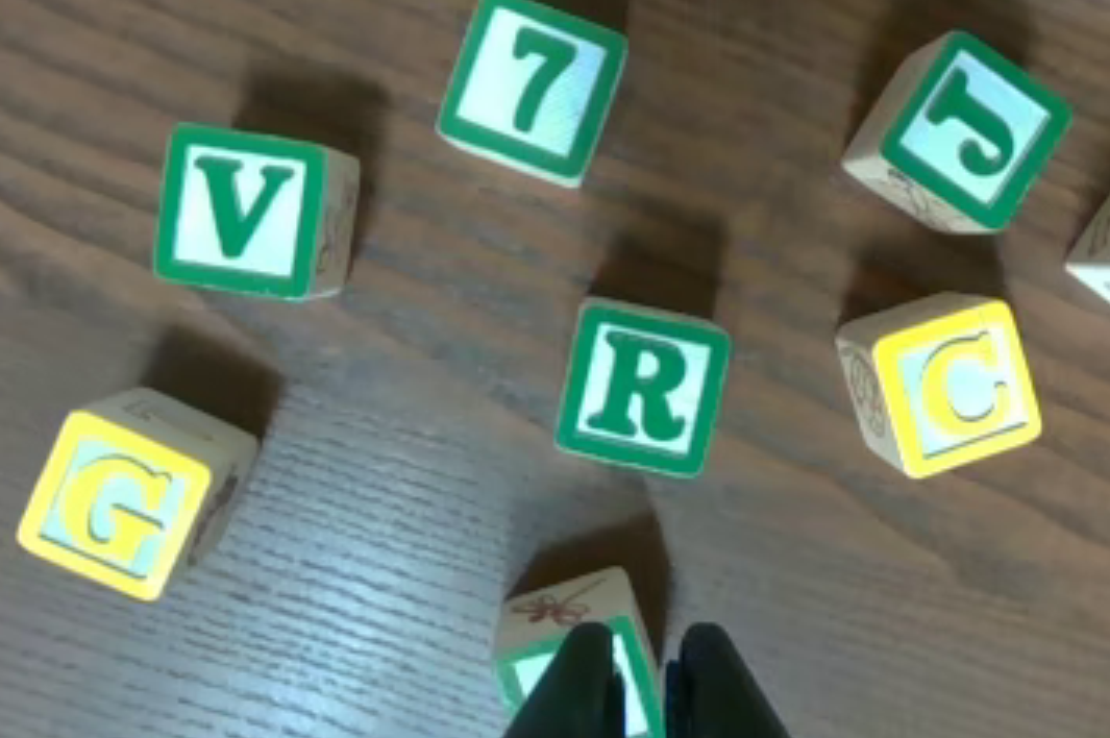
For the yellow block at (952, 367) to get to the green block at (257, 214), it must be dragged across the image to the left.
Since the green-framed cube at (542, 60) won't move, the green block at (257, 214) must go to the right in the image to meet it.
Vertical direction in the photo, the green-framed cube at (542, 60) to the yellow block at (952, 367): down.
